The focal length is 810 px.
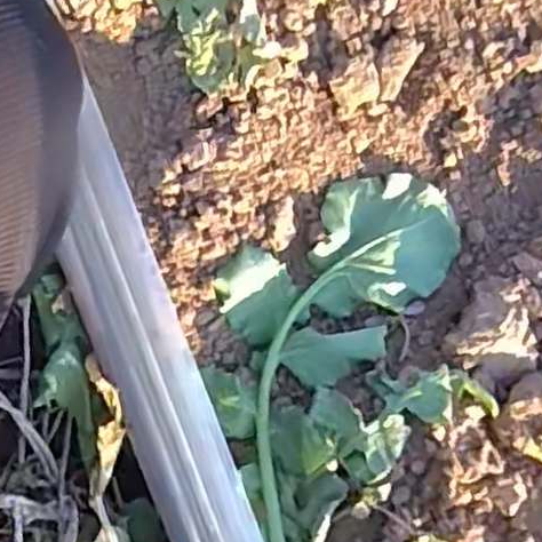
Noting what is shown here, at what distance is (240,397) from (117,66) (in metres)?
0.226

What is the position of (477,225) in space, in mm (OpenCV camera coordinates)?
(130, -30, 538)

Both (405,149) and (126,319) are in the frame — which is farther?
(405,149)

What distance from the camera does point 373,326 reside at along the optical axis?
20.34 inches

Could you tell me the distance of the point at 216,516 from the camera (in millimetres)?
459

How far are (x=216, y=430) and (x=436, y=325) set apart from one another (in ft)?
0.497

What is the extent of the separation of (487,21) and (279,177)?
17.9 cm

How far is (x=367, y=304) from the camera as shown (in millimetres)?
521

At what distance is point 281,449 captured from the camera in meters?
0.501

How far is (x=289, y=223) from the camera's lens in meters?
0.515

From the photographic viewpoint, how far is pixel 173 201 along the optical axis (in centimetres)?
48.5

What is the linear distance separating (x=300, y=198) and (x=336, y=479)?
0.556ft

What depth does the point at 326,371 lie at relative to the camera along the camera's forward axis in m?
0.510

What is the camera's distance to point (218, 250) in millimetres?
497

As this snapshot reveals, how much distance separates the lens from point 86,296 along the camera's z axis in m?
0.480

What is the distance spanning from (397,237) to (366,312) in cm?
5.1

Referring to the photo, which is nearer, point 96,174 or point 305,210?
point 96,174

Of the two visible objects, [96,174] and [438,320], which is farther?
[438,320]

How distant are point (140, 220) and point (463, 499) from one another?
246 mm

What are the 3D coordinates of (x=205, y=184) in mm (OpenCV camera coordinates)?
(-40, -52, 488)

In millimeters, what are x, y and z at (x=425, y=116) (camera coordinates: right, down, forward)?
(99, -101, 535)
